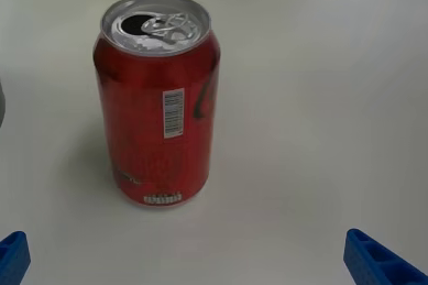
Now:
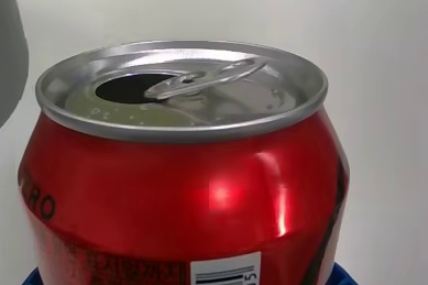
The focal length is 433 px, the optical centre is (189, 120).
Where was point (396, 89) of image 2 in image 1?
[388, 134]
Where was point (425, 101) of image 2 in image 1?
[422, 144]
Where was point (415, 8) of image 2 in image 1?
[399, 64]
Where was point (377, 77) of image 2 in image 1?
[366, 123]
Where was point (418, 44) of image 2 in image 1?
[407, 94]
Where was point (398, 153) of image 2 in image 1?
[399, 195]
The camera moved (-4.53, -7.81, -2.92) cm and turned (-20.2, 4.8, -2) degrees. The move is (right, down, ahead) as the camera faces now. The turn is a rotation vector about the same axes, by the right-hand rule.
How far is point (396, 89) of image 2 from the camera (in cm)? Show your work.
In image 1: (388, 134)
Lens distortion: small
Corrected for the turn = (388, 134) rotated by (20.2, -4.8, 2) degrees = (356, -15)
Parallax in y = -15 - 89 = -104 px
Pixels from centre = -15 - 120 = -135 px
Depth = (focal length * move down - pixels from centre * move ahead) / parallax = (433 * (-7.81) - (-135) * (-2.92)) / (-104) = (-3381.73 - 394.2) / (-104) = -3775.93 / (-104) = 36.3 cm
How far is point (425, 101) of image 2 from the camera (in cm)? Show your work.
In image 1: (422, 144)
Lens distortion: small
Corrected for the turn = (422, 144) rotated by (20.2, -4.8, 2) degrees = (387, -3)
Parallax in y = -3 - 101 = -104 px
Pixels from centre = -3 - 120 = -123 px
Depth = (focal length * move down - pixels from centre * move ahead) / parallax = (433 * (-7.81) - (-123) * (-2.92)) / (-104) = (-3381.73 - 359.16) / (-104) = -3740.89 / (-104) = 36.0 cm
